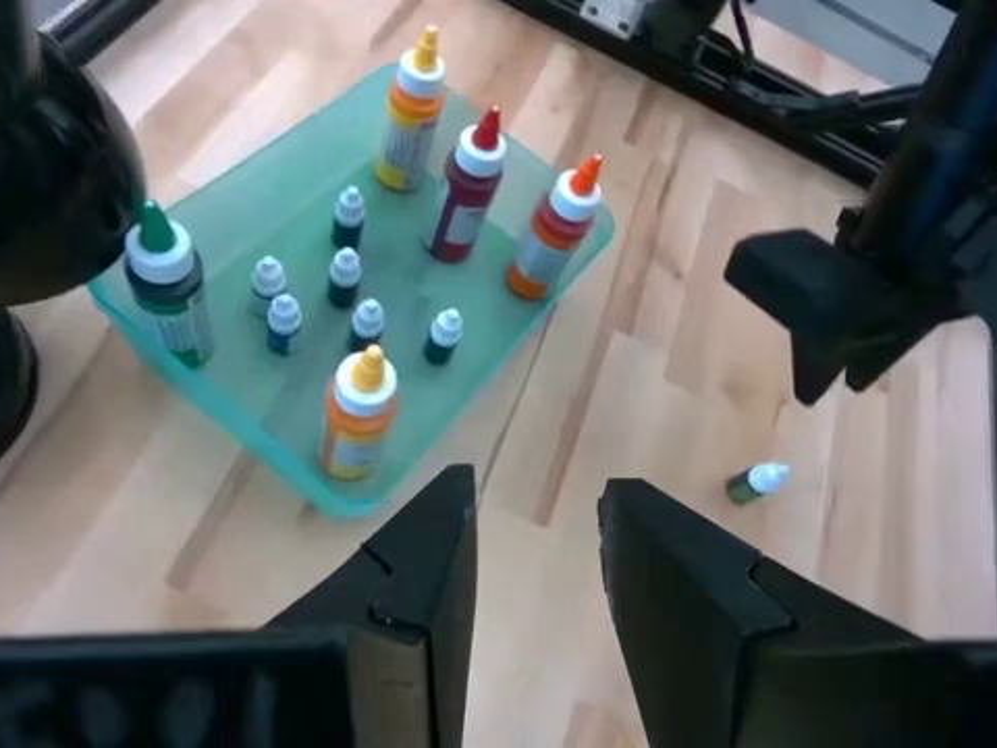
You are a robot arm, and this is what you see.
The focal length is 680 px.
Getting the TCP in line with the red-labelled bottle at pixel (472, 169) takes 1.9 cm to the left and 3.7 cm up.
The lateral move that lines the hand up with the green cap at pixel (154, 225) is 15.6 cm to the left.
For the yellow cap at pixel (426, 48) versus the orange cap at pixel (588, 173), the item nearer the tool tip is the orange cap.
Moving straight along its axis, the tool tip reaches the level of the red-labelled bottle at pixel (472, 169) after 30.9 cm.
The gripper's remaining advance to be level with the green cap at pixel (154, 225) is 20.2 cm.
